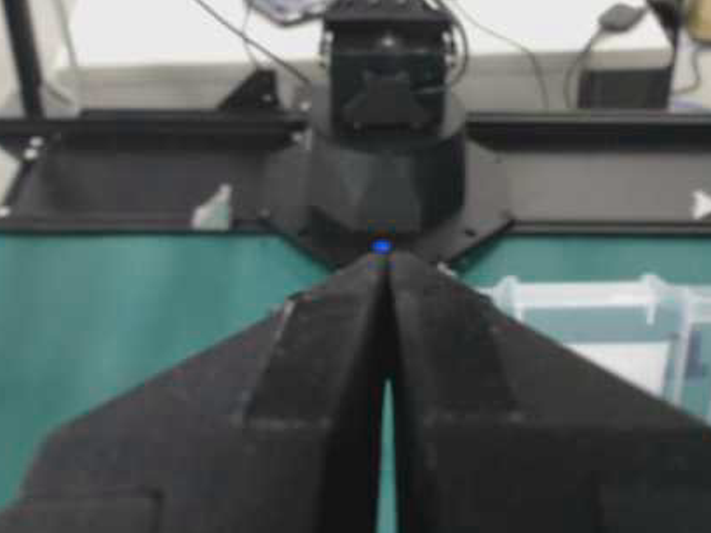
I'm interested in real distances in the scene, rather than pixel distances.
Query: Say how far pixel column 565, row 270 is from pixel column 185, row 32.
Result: Roughly 49.4 cm
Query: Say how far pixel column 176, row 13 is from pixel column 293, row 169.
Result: Roughly 34.0 cm
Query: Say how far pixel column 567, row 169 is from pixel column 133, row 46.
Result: Roughly 43.9 cm
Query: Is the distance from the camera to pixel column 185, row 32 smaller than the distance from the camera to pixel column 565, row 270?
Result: No
